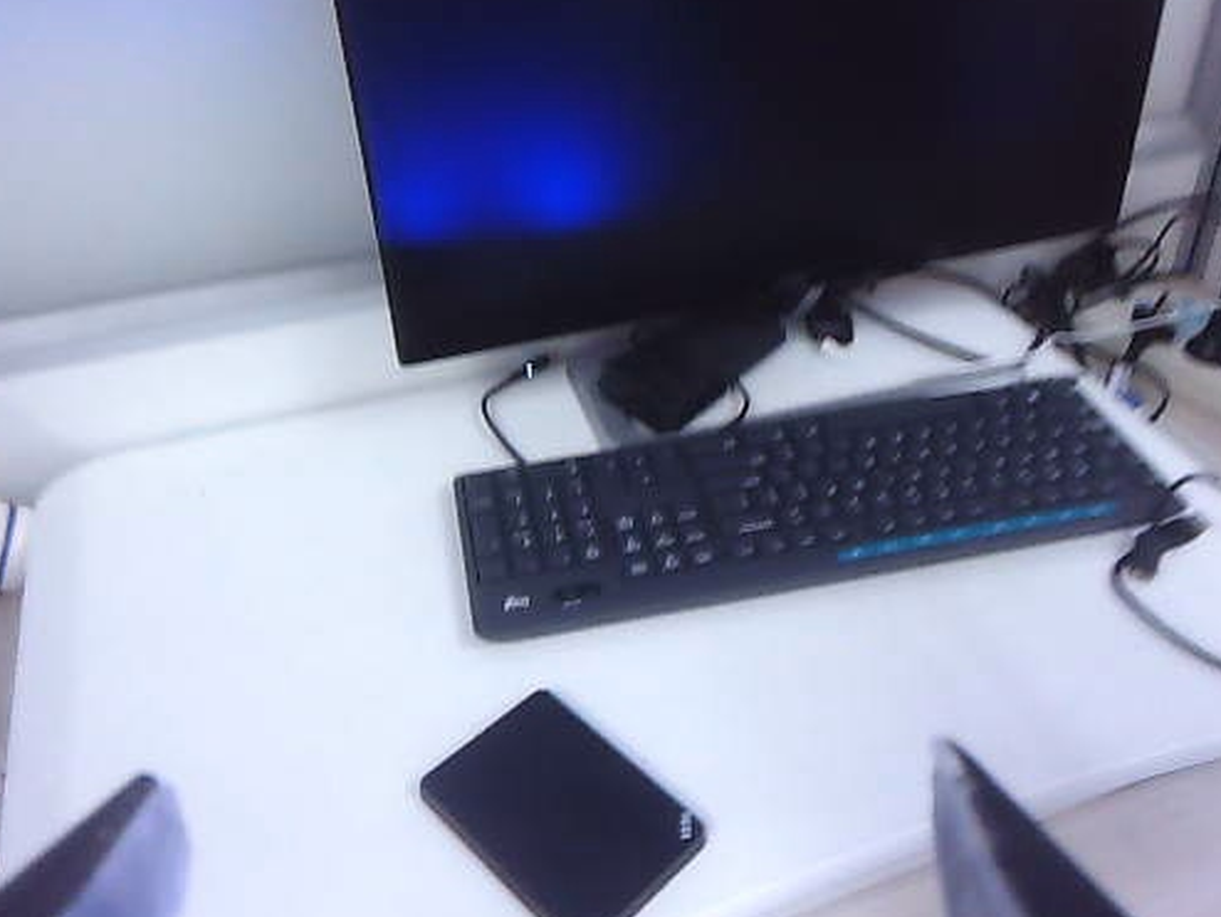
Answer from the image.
Operator: Which of the two, the portable hard drive or the white platform, is further from the camera?
Robot: The white platform.
Operator: How long is the black keyboard in actual size?
Robot: 17.0 inches.
